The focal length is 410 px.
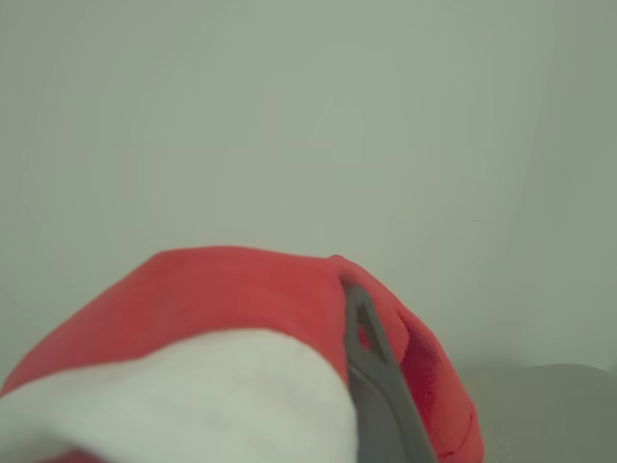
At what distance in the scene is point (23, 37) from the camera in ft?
1.264

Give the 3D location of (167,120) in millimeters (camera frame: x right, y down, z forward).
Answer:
(-151, -118, 455)

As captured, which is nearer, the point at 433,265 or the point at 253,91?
the point at 253,91

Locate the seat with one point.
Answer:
(588, 430)

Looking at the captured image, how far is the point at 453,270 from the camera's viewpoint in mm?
617

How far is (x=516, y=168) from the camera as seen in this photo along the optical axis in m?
0.579

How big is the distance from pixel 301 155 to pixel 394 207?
0.482ft

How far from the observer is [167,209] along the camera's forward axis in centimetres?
48.6

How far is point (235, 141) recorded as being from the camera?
1.581 feet

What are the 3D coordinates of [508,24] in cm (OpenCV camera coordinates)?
(24.3, -25.2, 49.5)

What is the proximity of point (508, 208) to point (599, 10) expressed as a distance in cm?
27.9

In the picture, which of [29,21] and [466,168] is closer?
[29,21]

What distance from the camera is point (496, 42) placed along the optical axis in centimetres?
50.0

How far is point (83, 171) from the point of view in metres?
0.441

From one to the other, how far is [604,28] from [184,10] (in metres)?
0.531

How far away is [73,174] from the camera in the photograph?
438mm

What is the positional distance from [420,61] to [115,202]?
38.6 cm
